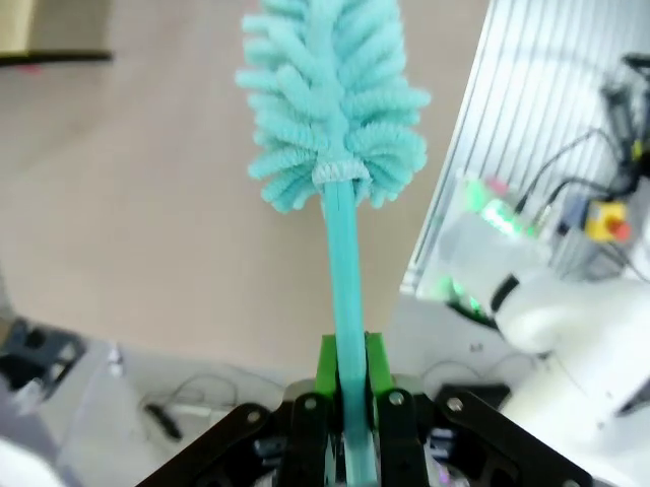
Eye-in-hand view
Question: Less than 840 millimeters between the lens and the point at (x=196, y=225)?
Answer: yes

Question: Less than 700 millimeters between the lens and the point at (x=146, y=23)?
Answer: yes

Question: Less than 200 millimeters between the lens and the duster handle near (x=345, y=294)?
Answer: yes

